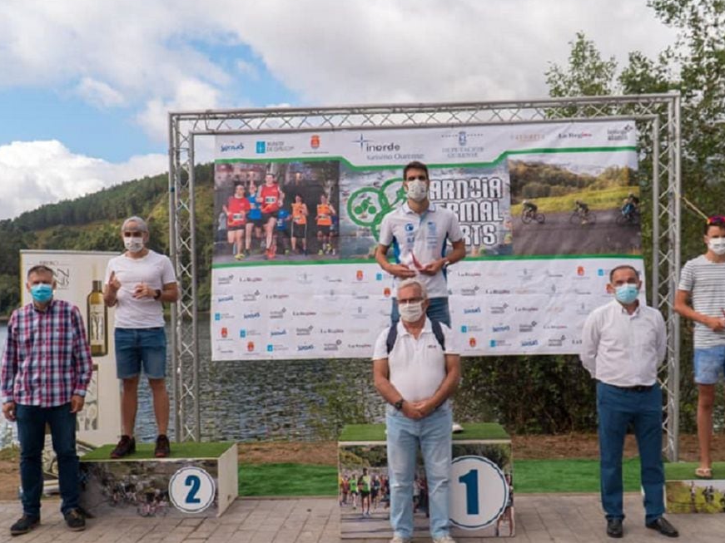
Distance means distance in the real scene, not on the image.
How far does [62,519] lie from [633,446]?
238 inches

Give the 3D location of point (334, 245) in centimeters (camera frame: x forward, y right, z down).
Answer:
(703, -26, -23)

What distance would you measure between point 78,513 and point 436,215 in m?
3.19

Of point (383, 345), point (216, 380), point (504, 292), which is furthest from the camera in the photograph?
point (216, 380)

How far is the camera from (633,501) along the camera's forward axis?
18.5ft

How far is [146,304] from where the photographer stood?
5.58 meters

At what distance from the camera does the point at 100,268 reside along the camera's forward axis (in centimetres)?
686

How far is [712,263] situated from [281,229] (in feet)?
11.8

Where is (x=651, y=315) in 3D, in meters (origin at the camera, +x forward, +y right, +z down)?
(4.86, 1.81, 0.28)

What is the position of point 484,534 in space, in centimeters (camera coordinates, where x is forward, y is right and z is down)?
(484, 76, 165)

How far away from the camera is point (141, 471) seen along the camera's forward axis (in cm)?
550

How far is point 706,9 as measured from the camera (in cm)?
955

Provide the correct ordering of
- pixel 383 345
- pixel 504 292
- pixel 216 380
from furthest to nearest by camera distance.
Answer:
pixel 216 380, pixel 504 292, pixel 383 345

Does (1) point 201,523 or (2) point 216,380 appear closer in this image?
(1) point 201,523

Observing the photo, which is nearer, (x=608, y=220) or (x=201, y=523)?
(x=201, y=523)

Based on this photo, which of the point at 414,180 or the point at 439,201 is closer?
the point at 414,180

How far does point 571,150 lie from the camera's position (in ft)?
23.1

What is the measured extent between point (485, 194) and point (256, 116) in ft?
7.15

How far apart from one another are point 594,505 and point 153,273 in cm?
360

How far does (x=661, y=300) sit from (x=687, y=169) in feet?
9.66

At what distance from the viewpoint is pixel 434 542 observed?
15.5ft

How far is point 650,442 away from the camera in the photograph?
4.83 metres

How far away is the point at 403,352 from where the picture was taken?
15.1ft
